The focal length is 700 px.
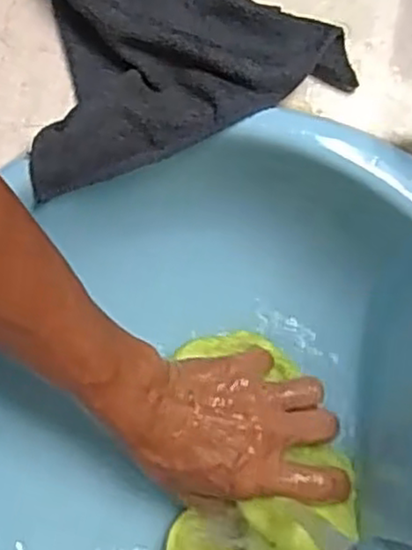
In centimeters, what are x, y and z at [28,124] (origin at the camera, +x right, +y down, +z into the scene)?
(-12.1, -10.2, 45.9)

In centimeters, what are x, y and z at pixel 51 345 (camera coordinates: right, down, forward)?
(-8.6, 3.7, 39.5)

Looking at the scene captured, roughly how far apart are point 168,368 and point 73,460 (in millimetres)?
105

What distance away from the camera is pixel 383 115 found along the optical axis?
474mm

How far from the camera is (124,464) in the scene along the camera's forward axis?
20.91 inches

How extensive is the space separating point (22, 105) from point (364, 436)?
0.341m

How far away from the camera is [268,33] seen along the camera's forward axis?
0.453 metres

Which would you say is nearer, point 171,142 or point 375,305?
point 171,142

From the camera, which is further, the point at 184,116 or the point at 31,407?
the point at 31,407

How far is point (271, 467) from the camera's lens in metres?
0.476

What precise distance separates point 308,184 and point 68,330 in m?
0.184

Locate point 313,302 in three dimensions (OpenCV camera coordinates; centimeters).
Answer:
(7.8, 1.7, 53.5)

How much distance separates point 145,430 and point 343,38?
28.7 cm

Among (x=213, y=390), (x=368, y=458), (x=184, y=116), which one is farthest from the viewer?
(x=368, y=458)

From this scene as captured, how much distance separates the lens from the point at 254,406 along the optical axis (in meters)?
0.479

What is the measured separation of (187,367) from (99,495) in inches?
4.50

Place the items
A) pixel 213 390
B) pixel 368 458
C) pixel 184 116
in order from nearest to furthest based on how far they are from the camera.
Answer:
pixel 184 116, pixel 213 390, pixel 368 458

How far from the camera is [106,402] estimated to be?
1.417 ft

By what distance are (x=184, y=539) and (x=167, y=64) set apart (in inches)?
12.66

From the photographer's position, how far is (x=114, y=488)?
1.724ft

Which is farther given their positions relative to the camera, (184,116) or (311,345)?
(311,345)

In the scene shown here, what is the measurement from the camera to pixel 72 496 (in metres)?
0.514

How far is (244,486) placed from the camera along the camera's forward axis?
1.549ft
